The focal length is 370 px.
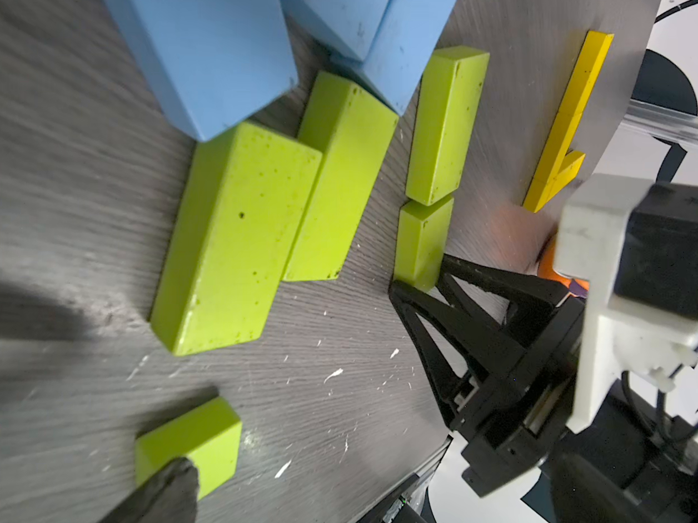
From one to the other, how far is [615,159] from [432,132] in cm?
78.0

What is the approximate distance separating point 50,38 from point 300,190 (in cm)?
5.8

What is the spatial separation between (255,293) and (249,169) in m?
0.036

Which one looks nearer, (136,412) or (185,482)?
(185,482)

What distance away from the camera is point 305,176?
0.354 feet

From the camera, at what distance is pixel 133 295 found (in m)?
0.101

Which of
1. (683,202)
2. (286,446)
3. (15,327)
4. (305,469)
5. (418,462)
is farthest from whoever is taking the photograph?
(418,462)

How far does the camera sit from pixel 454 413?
0.621 feet

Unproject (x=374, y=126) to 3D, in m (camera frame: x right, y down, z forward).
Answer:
(0.009, -0.041, 0.121)

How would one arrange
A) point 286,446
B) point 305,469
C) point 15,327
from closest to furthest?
point 15,327, point 286,446, point 305,469

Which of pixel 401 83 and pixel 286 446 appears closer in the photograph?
pixel 401 83

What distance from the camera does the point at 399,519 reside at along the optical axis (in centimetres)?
49.1

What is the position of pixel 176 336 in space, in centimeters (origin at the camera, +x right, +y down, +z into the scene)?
(-4.5, 1.9, 10.0)

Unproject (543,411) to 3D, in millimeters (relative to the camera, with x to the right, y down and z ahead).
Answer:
(79, 57, 146)

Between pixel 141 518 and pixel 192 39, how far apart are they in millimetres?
90

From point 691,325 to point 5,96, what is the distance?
17.1cm

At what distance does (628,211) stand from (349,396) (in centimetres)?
18.7

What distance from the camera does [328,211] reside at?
4.81 inches

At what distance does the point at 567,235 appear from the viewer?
124 mm

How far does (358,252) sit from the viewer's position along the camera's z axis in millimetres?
175

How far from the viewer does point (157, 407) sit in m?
0.124

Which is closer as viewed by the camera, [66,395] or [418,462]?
[66,395]

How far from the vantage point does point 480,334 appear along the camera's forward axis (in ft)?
0.546
